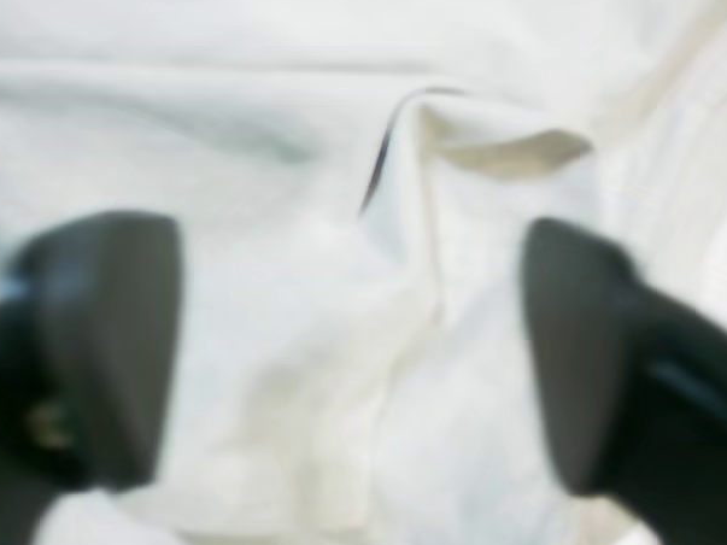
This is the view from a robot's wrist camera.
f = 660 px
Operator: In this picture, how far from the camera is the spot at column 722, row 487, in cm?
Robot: Estimated at 6.6 cm.
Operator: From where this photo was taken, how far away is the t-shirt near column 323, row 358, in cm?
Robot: The t-shirt near column 323, row 358 sits about 16.5 cm away.
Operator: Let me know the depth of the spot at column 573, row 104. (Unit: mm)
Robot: Looks like 187 mm.
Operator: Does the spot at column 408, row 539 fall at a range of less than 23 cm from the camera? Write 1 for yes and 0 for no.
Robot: 1
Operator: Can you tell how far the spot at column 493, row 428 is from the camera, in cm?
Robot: It's about 16.9 cm away.
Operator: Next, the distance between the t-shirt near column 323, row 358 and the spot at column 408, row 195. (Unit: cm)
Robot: The distance is about 4.7 cm.
